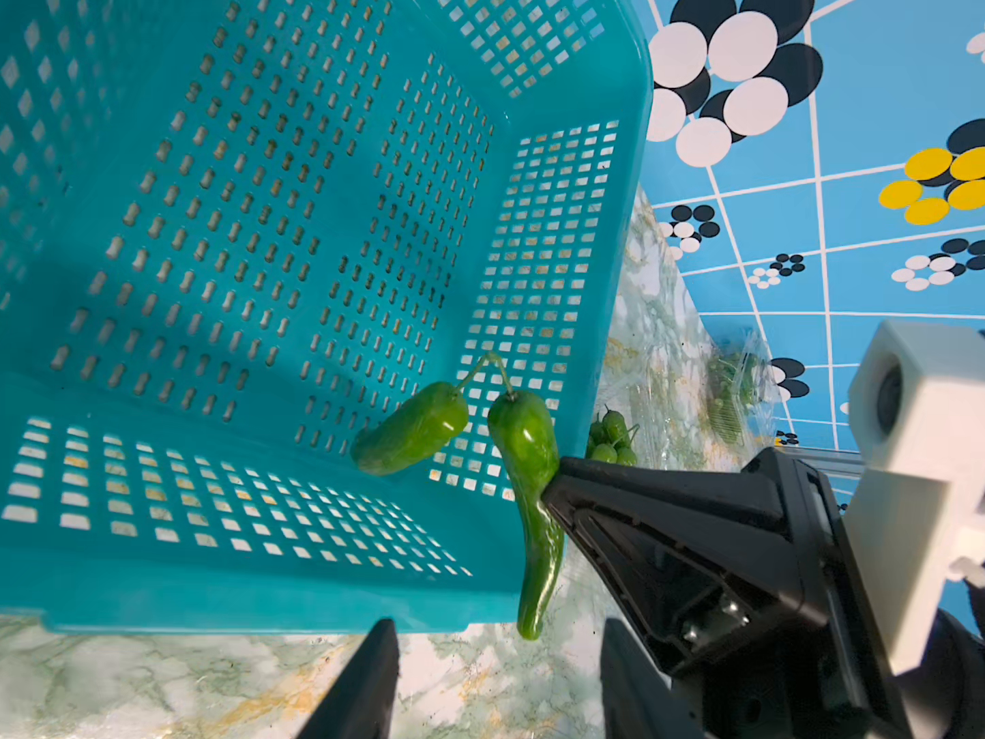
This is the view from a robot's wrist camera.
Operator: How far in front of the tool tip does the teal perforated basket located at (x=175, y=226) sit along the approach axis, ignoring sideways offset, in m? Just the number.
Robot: 0.159
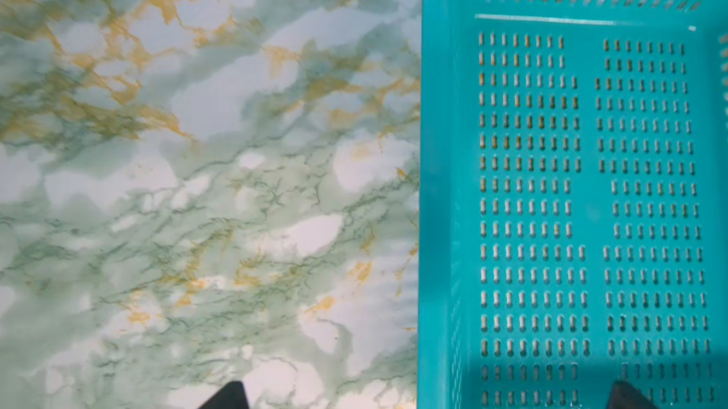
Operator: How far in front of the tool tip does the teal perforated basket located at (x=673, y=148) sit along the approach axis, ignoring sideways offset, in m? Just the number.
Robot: 0.205
